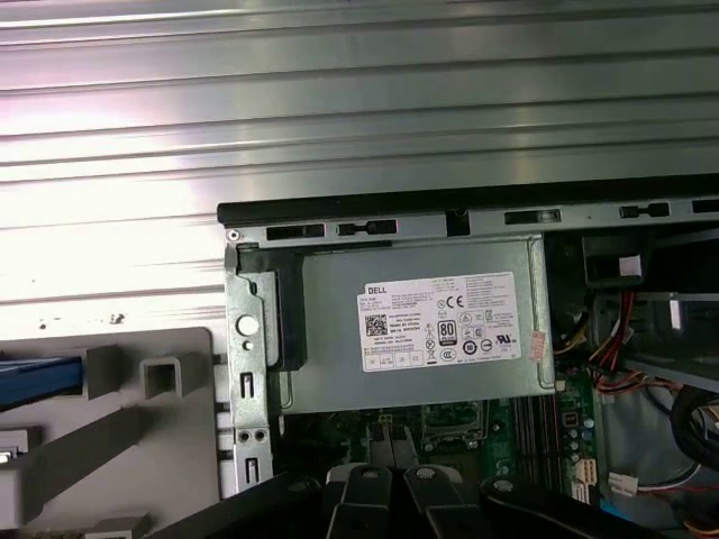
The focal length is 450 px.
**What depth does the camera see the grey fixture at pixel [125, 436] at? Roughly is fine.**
13 inches.

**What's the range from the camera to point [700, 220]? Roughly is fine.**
8 inches.

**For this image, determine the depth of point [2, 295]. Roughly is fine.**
15 inches.

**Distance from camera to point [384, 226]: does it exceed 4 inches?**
Yes.

